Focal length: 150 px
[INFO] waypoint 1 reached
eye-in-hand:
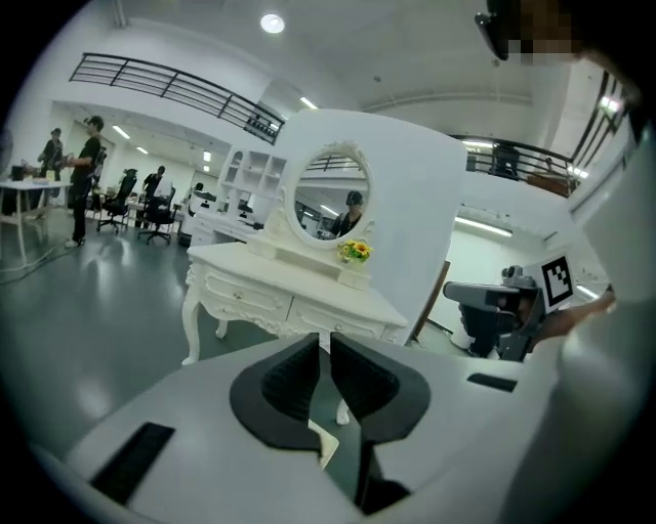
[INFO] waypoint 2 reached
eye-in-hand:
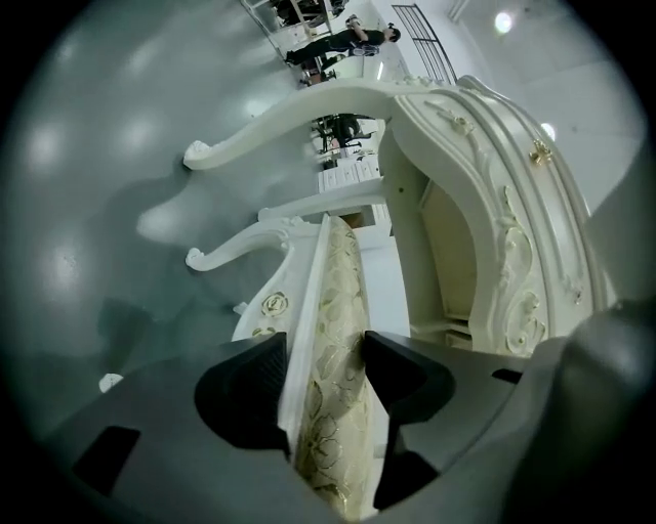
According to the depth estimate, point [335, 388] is 3 inches from the camera.
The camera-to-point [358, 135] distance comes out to 90 inches.
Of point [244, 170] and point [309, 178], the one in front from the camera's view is point [244, 170].
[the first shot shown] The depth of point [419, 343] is 77 inches.
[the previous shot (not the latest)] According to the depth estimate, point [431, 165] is 37 inches from the camera.
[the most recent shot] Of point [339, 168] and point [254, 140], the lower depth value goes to point [254, 140].
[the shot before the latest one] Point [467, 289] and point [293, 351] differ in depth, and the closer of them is point [293, 351].
